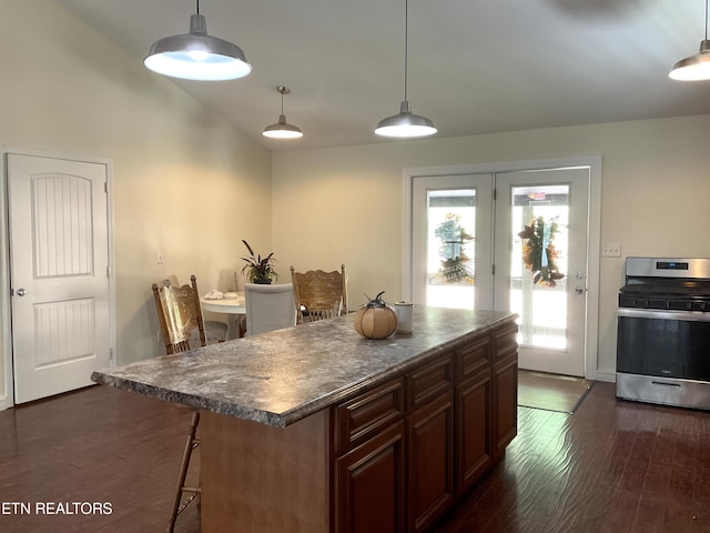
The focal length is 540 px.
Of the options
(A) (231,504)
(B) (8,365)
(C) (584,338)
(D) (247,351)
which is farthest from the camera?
(C) (584,338)

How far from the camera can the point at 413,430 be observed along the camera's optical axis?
2152 millimetres

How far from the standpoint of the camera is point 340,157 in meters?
6.14

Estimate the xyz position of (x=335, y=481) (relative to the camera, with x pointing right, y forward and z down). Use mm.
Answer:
(-61, 1705, 673)

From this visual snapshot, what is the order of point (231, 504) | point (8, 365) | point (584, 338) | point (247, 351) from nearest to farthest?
1. point (231, 504)
2. point (247, 351)
3. point (8, 365)
4. point (584, 338)

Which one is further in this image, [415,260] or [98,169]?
[415,260]

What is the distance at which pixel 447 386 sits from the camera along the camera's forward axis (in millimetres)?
2439

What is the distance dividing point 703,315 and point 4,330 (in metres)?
5.21

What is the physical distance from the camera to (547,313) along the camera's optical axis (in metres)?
5.12

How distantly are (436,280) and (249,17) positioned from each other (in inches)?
121

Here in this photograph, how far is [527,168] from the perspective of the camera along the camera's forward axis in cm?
510

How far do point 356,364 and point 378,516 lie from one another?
1.76 ft

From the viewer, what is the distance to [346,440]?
69.2 inches

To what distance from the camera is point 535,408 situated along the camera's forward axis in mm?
4148

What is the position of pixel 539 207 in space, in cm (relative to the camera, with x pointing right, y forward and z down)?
(173, 509, -56)

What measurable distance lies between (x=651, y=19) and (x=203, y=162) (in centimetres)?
412

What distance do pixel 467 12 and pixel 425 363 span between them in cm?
233

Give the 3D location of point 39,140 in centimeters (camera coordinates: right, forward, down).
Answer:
(-244, 420, -97)

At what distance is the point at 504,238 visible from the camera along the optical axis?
525cm

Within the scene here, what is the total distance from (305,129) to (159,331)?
252 centimetres

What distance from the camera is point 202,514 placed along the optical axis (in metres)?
2.01

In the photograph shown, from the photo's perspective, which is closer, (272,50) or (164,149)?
(272,50)

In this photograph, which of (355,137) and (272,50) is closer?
(272,50)
